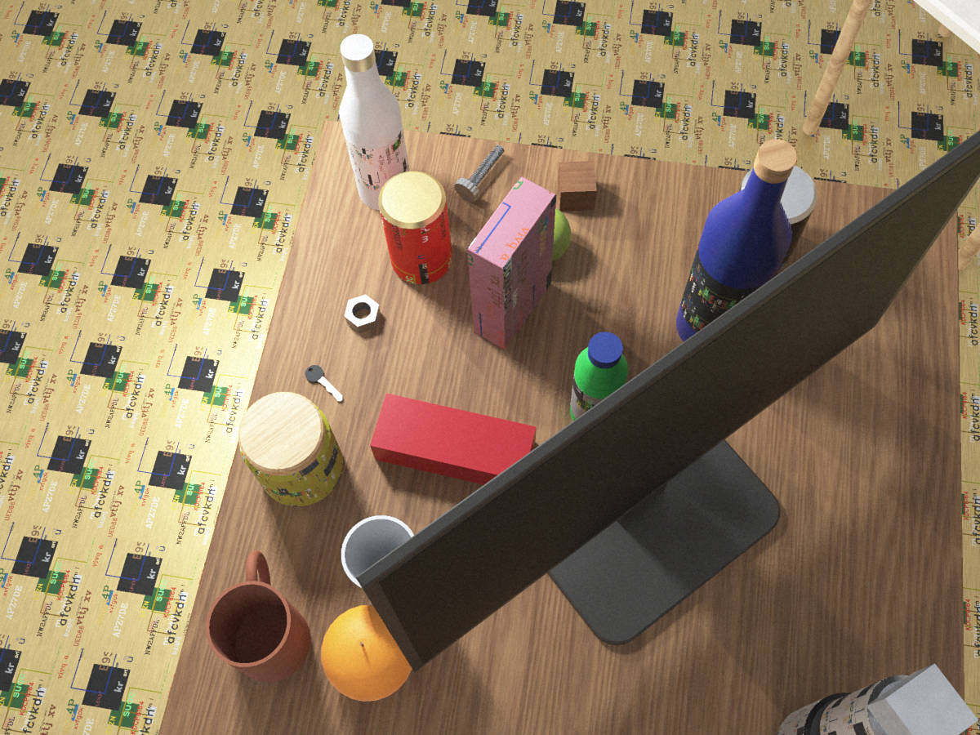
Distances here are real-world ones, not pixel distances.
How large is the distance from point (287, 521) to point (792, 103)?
1.48 metres

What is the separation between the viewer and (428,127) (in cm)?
208.9

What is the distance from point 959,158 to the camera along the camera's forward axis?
2.263 ft

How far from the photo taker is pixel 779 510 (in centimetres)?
102.1

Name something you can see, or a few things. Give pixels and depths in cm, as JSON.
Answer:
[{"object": "bottle", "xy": [740, 242], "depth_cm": 91.0}, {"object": "block", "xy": [448, 439], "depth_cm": 102.2}]

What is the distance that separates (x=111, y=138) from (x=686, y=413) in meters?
1.67

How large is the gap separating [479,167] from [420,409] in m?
0.30

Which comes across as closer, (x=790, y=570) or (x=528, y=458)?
(x=528, y=458)

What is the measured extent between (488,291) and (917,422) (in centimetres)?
44.8

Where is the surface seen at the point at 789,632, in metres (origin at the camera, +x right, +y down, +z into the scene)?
(0.276, 0.244, 0.983)

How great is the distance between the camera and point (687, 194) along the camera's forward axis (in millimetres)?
1176

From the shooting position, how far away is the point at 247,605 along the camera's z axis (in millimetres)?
973

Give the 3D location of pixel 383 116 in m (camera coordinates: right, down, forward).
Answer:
(-0.104, -0.245, 1.041)

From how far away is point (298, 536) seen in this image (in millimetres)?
1030

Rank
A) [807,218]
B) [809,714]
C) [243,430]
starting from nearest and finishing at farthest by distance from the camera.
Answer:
[809,714] < [243,430] < [807,218]

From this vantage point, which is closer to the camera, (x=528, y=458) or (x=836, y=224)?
(x=528, y=458)

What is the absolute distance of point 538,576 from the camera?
89.7cm

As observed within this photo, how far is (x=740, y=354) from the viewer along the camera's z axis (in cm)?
72.5
